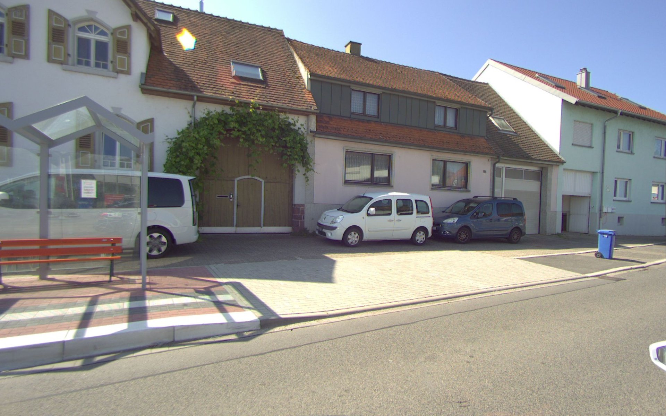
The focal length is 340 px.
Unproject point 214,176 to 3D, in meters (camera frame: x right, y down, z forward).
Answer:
(-4.22, -1.15, 11.89)

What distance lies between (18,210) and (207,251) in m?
3.80

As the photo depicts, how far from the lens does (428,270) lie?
7933 mm

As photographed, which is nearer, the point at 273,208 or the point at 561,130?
the point at 273,208

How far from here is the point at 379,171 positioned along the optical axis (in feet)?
49.0

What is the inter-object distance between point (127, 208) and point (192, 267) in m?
2.18

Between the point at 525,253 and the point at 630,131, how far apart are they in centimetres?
1762

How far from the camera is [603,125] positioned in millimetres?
20361

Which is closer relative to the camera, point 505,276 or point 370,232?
point 505,276

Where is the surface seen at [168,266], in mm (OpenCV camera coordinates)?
(-3476, 1130, 7123)

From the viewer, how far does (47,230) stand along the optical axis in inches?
276

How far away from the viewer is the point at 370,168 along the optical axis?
14.3 m

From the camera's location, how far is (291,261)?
8051mm

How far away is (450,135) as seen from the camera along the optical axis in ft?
52.7

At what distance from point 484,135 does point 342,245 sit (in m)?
10.9

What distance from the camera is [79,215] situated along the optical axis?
7.29 m

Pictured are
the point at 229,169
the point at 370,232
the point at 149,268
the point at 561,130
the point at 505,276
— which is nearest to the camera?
the point at 149,268

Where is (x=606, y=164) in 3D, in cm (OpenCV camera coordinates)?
(1637, -265, 2066)

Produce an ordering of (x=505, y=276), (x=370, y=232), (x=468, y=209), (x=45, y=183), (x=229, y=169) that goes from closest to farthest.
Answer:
(x=45, y=183)
(x=505, y=276)
(x=370, y=232)
(x=229, y=169)
(x=468, y=209)

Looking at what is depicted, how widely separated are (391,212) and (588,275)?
5611mm

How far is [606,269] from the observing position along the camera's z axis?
30.3 feet

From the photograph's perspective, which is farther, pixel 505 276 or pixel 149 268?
pixel 505 276

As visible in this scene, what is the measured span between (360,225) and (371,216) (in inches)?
19.2
